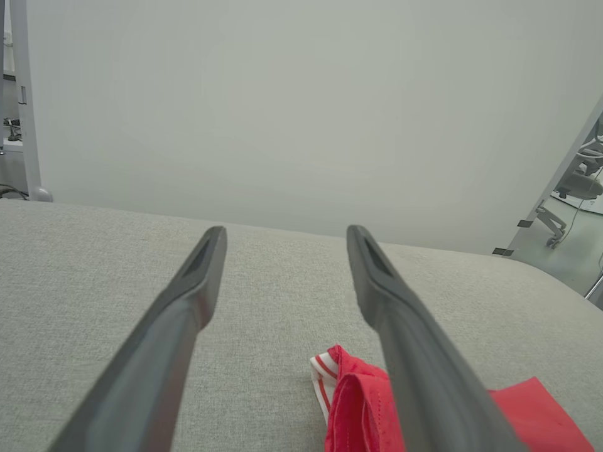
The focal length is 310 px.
Prompt: What's the length of the vector from the garment at [359, 402] to the point at [322, 179]?
Response: approx. 55.4 centimetres

Prompt: What's the length of the vector from the point at [386, 81] to the point at [122, 34]?
Response: approx. 50.7 centimetres

Prompt: What's the length of the vector from the point at [339, 88] to the point at [304, 91]?
Response: approx. 7.1 centimetres

Prompt: What's the length of the vector from the point at [566, 391] to the point at [30, 226]?
Response: approx. 63.1 centimetres

Prompt: Tell me by how much the point at [386, 81] is farther from the camera than the point at [566, 391].
Response: approx. 28.1 centimetres

